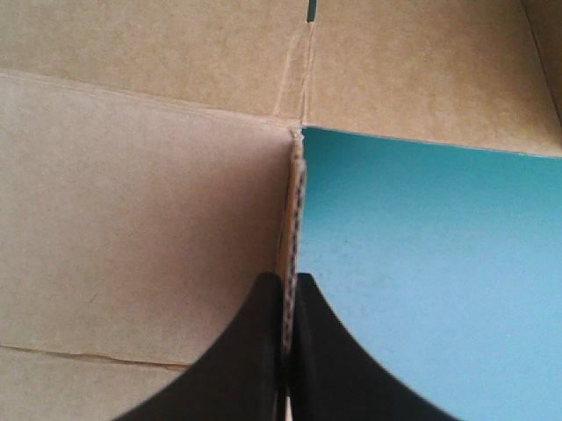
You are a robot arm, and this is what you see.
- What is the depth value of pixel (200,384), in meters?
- About 0.068 m
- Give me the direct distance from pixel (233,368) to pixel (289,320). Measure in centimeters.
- About 2.1 cm
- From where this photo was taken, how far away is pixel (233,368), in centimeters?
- About 7.4 cm
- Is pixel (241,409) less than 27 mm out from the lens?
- No
